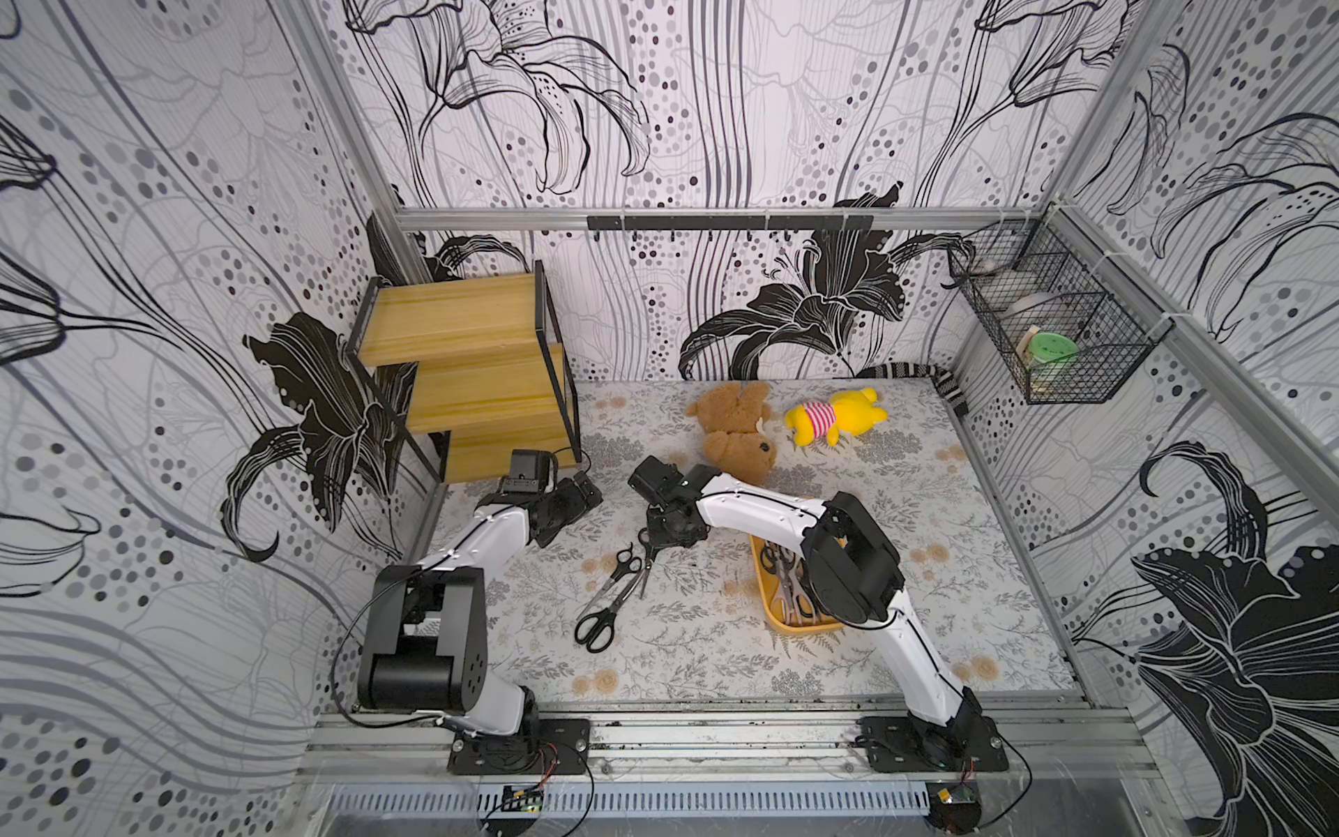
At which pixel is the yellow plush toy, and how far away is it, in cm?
(806, 423), 107.3 cm
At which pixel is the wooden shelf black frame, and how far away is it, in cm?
(492, 395), 98.8 cm
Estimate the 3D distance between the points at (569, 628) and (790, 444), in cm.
58.0
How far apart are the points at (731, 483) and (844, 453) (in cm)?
50.1
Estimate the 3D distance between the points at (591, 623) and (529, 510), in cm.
31.4
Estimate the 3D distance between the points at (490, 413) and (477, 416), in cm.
2.7
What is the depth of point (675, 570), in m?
0.935
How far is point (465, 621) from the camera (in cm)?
45.5
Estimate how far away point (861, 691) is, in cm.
80.1
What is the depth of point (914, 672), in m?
0.614
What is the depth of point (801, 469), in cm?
107.3
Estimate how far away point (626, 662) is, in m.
0.834
